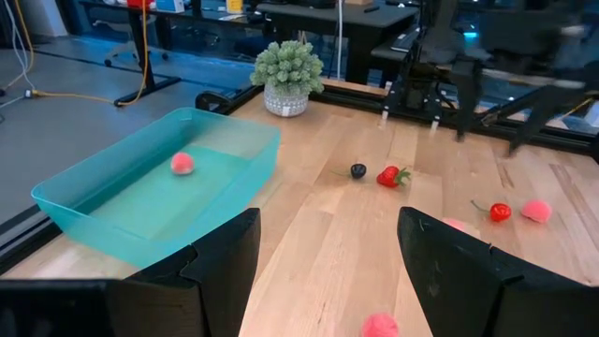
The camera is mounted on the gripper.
### What distance is the red strawberry at (391, 176) from the robot's fingertips? Answer in a sentence.
Distance from the claw tips to the red strawberry at (391, 176) is estimated at 0.374 m.

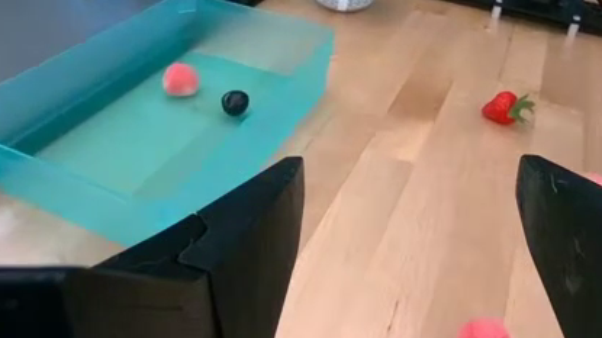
### What distance is the red strawberry from the robot's fingertips? Answer in a sentence.
Distance from the claw tips to the red strawberry is estimated at 0.373 m.

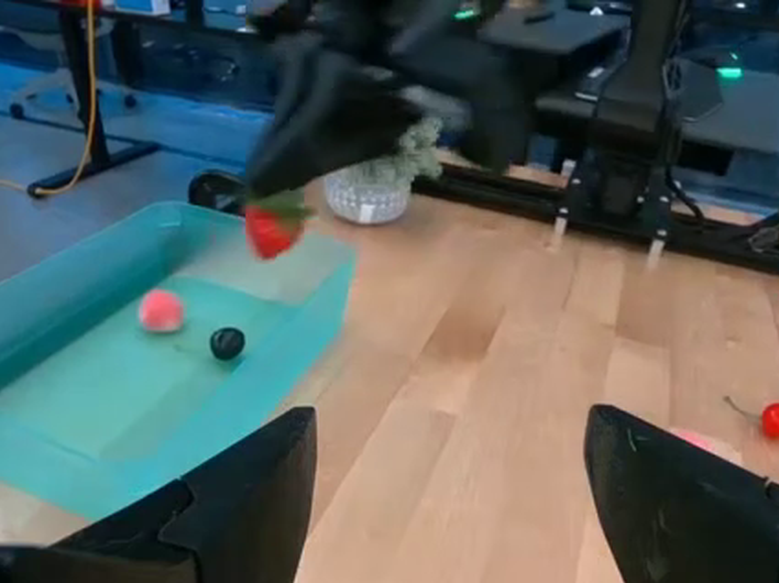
### What distance is the small dark berry from the robot's fingertips? Answer in a sentence.
Distance from the claw tips to the small dark berry is estimated at 0.346 m.

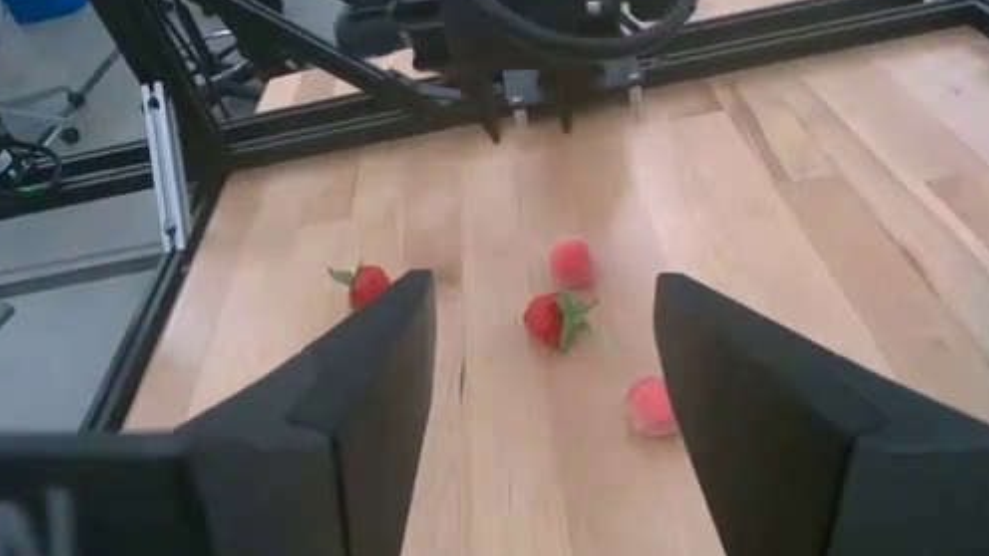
### What distance is the strawberry at (557, 311) from the robot's fingertips? Answer in a sentence.
Distance from the claw tips to the strawberry at (557, 311) is estimated at 0.290 m.

